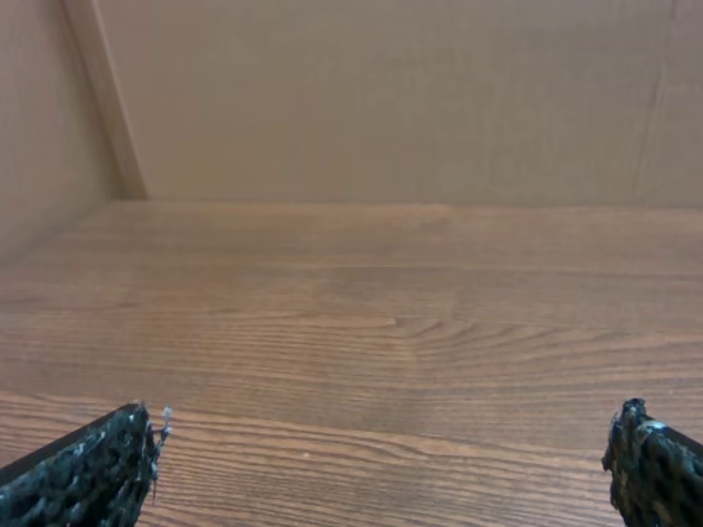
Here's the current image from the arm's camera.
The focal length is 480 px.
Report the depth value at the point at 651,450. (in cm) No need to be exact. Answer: That's 8 centimetres.
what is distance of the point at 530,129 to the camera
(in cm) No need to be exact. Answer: Looks like 55 centimetres.
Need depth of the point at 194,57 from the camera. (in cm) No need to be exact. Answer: The point at 194,57 sits about 62 centimetres away.
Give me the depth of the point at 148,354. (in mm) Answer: Maybe 408 millimetres.
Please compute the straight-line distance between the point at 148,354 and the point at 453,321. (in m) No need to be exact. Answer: Roughly 0.26 metres in a straight line.
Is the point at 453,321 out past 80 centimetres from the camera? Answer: No.
